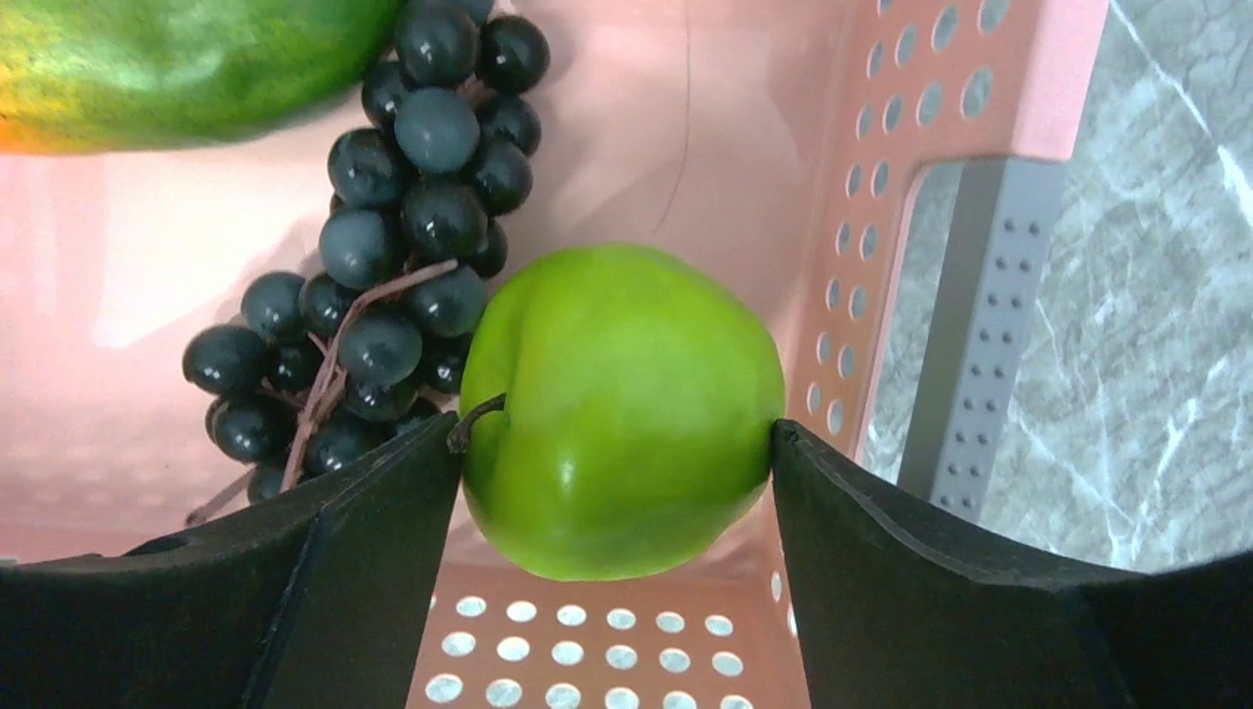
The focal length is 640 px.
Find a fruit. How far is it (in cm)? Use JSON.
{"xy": [615, 468], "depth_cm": 12.3}
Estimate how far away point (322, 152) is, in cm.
18.0
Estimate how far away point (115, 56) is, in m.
0.129
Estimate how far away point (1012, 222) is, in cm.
10.9
